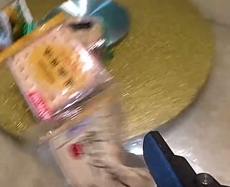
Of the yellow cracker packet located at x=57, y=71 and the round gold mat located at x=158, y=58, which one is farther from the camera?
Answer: the round gold mat
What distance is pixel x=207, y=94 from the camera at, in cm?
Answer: 21.7 cm
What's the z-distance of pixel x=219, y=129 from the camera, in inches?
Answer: 7.6 in
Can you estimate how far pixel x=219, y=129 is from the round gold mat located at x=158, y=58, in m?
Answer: 0.098 m
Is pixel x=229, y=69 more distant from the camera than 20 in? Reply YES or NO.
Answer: NO
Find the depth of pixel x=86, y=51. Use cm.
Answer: 17.6 cm
